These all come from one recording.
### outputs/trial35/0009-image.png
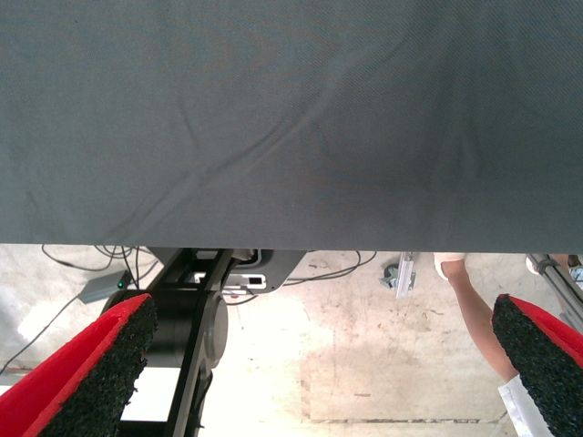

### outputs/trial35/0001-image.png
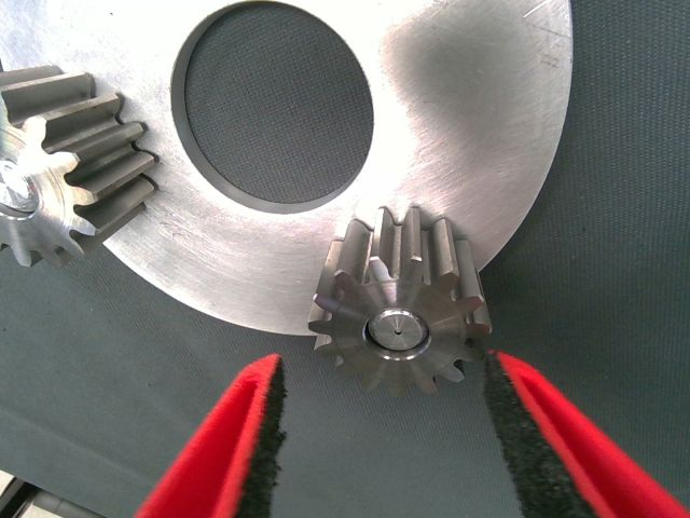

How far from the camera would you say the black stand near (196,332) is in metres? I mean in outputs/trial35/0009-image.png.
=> I'd say 0.506 m.
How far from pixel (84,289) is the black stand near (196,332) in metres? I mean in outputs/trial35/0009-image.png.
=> Roughly 1.352 m in a straight line.
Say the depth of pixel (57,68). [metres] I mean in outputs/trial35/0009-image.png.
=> 0.188 m from the camera.
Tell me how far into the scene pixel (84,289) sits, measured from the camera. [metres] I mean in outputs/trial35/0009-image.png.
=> Its depth is about 1.578 m.
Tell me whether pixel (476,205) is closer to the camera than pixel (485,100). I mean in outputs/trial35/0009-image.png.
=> No
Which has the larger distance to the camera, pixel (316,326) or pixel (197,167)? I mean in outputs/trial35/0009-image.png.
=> Pixel (316,326) is farther.
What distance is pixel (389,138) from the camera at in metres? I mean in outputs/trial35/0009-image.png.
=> Roughly 0.208 m from the viewpoint.
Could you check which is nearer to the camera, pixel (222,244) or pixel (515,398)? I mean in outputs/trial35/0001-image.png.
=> That's pixel (515,398).
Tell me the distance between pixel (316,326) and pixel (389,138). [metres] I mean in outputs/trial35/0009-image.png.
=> It comes to 1.670 m.
